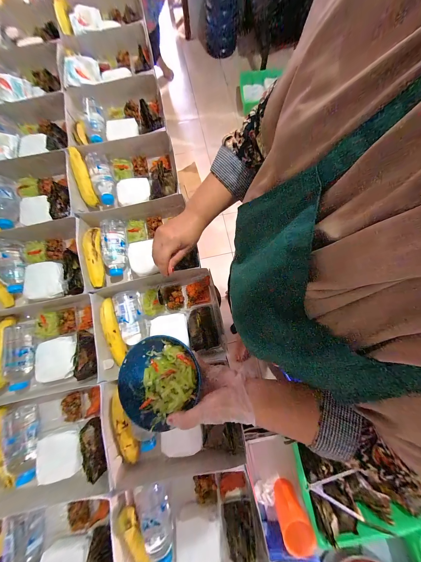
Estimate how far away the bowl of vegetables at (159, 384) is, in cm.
32.6
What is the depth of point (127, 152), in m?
0.50
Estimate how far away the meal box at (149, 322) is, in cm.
46.6
